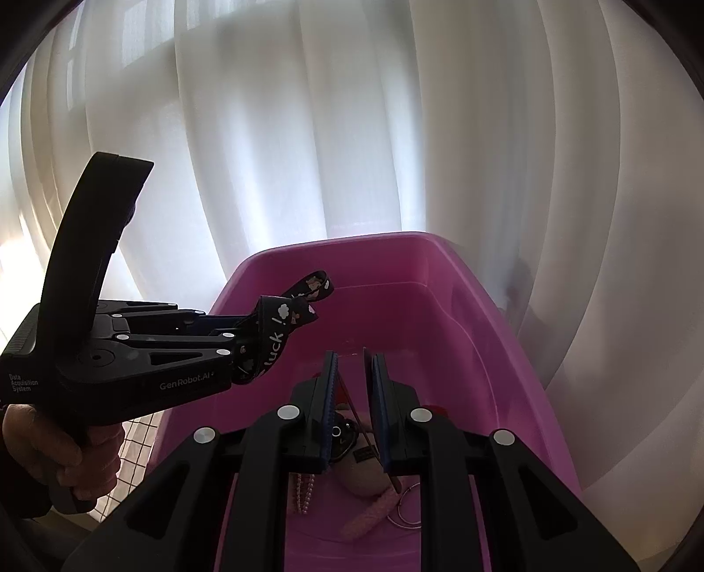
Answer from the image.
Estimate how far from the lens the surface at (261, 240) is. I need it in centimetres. Approximately 39.0cm.
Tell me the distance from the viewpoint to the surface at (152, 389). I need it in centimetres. Approximately 8.4cm.
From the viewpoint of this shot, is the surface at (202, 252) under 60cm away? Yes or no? Yes.
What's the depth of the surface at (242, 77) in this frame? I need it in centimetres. Approximately 24.1cm.
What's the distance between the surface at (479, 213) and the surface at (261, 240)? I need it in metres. Approximately 0.304m.
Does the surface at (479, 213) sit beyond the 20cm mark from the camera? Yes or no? Yes.
